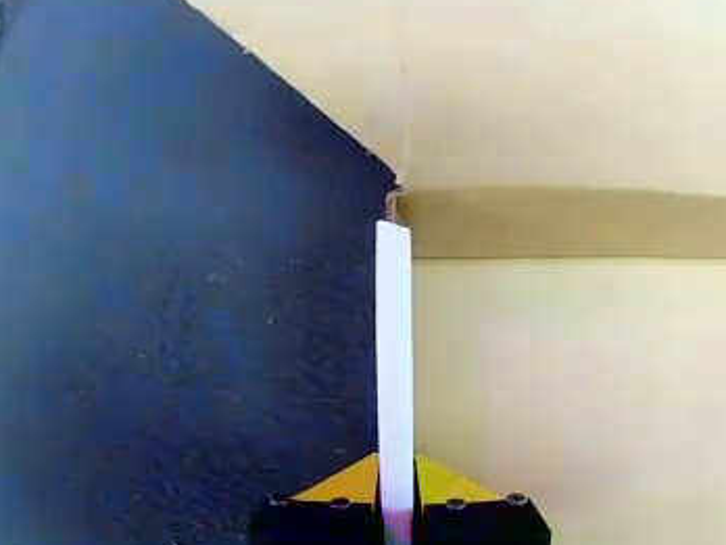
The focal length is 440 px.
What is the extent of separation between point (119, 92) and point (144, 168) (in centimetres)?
4.1

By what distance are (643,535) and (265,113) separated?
17.4 cm

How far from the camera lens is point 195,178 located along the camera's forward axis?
131 millimetres

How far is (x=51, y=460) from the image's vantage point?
0.125 metres

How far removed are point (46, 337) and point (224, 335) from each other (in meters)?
0.079

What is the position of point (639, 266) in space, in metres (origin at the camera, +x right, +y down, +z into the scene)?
(0.076, -0.003, 0.104)

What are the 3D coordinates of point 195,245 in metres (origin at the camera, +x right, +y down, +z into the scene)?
(-0.051, -0.009, 0.127)

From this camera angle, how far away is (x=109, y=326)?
0.128 meters

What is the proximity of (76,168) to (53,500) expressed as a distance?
5.03 inches

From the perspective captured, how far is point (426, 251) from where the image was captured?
11.3cm

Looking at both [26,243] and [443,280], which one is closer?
[443,280]

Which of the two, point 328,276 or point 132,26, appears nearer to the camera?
point 328,276

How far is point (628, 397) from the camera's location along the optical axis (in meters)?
0.100

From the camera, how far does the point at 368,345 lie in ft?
0.377

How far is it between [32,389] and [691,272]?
228mm

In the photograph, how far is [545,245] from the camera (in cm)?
10.4

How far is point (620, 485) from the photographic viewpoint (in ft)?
0.317

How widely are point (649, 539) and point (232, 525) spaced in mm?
126

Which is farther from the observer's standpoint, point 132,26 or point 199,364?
point 132,26

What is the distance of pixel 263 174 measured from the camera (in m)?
0.127

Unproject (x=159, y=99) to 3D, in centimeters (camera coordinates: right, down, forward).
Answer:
(-7.4, -6.3, 13.9)
